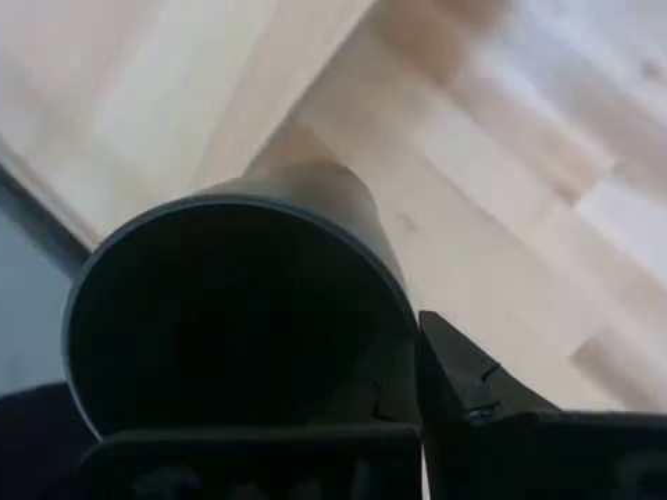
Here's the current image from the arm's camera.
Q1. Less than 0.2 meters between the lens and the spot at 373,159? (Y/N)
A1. N.

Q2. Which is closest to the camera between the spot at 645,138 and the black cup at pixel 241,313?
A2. black cup at pixel 241,313

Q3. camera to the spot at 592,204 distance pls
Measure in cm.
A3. 31.8

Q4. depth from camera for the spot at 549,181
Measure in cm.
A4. 32.4

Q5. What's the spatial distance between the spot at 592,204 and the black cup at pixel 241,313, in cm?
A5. 27.8

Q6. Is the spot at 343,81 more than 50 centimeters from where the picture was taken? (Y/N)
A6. N.

